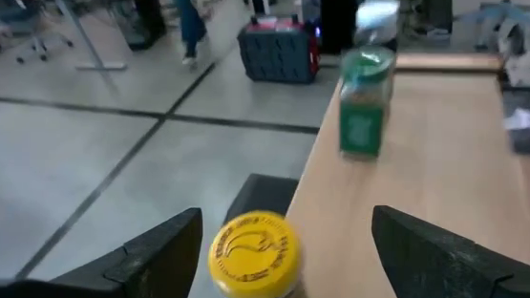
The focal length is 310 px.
How far left/right must the TCP travel to sit in line with the yellow-lid jar @ (x=254, y=264)?
=> 1.3 cm left
Camera-to-yellow-lid jar @ (x=254, y=264) range?
=> 14.8 cm
